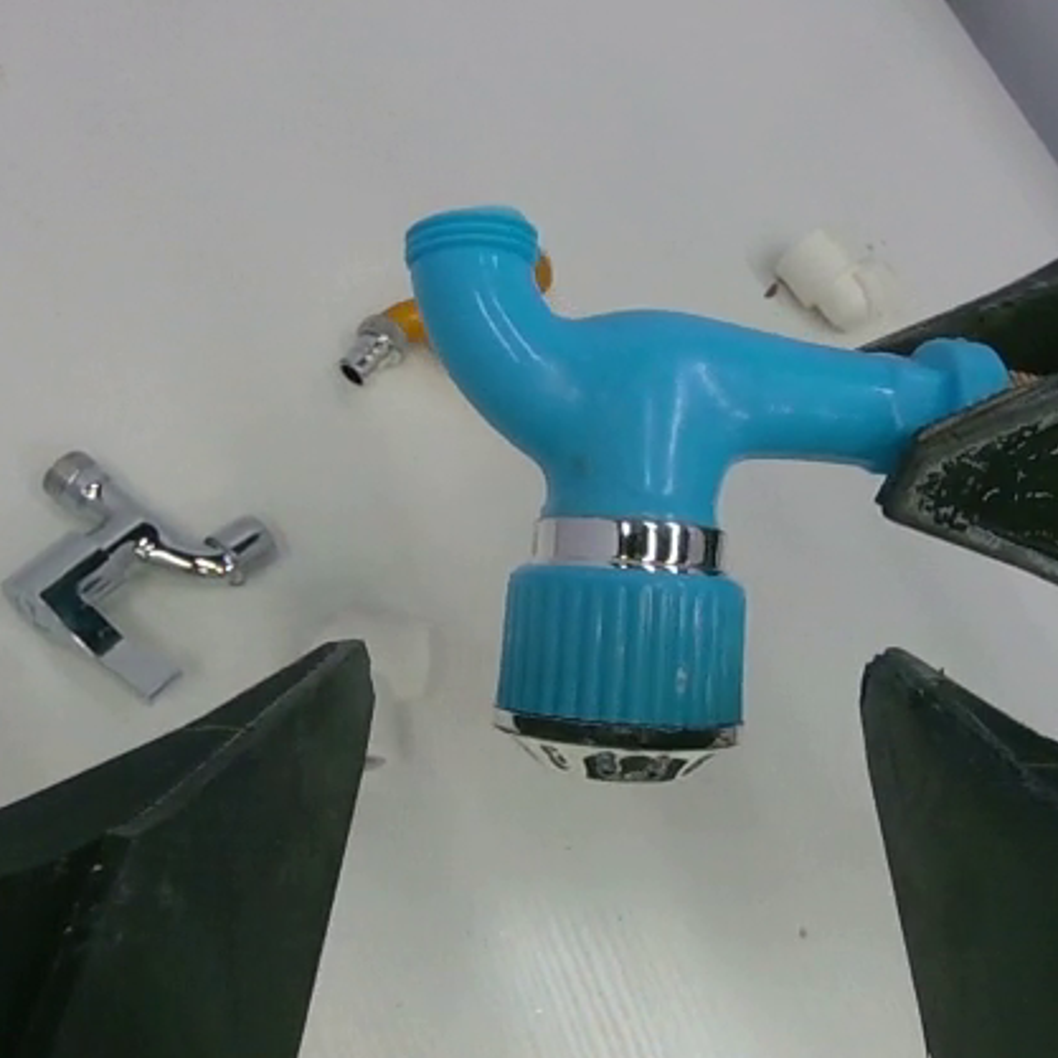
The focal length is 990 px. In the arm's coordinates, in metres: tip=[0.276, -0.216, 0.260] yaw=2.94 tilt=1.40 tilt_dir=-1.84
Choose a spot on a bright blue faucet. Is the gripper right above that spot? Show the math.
Bright blue faucet: pixel (633, 407)
Where the gripper would land: (610, 674)
Error right in the image ≈ -0.007 m (as if seen from straight overhead; perspective puts the point's pixel right of the landing spot)
Error up in the image ≈ 0.028 m
Image right, in the arm's axes = (cos(yaw), sin(yaw)) = (cos(2.94), sin(2.94)) = (-0.980, 0.200)
Image up, in the arm's axes = (-sin(yaw), cos(yaw)) = (-0.200, -0.980)
Move = error right × image right + error up × image up = -0.007 × (-0.980, 0.200) + 0.028 × (-0.200, -0.980) = (0.001, -0.029) m
Target = tip + move = (0.276, -0.216) + (0.001, -0.029) = (0.277, -0.245) m
Distance to move = √(0.001² + (-0.029)²) = 0.029 m
Lined up (within 0.02 m)? 0.029 ≥ 0.02, so no
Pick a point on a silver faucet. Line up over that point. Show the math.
Silver faucet: pixel (59, 589)
Where the gripper would land: (610, 674)
Error right in the image ≈ -0.121 m
Error up in the image ≈ 0.094 m
Image right, in the arm's axes = (cos(yaw), sin(yaw)) = (cos(2.94), sin(2.94)) = (-0.980, 0.200)
Image up, in the arm's axes = (-sin(yaw), cos(yaw)) = (-0.200, -0.980)
Move = error right × image right + error up × image up = -0.121 × (-0.980, 0.200) + 0.094 × (-0.200, -0.980) = (0.100, -0.116) m
Target = tip + move = (0.276, -0.216) + (0.100, -0.116) = (0.376, -0.332) m
Distance to move = √(0.100² + (-0.116)²) = 0.153 m
Lined up before moving (within 0.02 m)? 0.153 ≥ 0.02, so no
